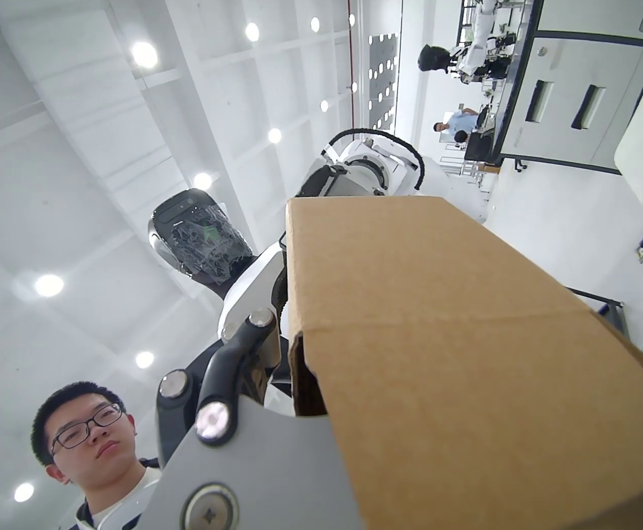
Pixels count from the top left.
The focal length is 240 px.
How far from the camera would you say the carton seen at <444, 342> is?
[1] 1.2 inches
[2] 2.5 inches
2
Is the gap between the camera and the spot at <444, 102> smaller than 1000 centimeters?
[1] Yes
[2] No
1
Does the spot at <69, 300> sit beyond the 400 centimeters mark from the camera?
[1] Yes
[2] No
2
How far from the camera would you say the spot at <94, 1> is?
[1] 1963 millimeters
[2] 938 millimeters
1
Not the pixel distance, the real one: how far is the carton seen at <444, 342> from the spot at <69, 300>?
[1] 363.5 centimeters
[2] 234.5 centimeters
1
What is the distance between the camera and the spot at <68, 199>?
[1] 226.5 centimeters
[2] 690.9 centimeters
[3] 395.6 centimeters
1
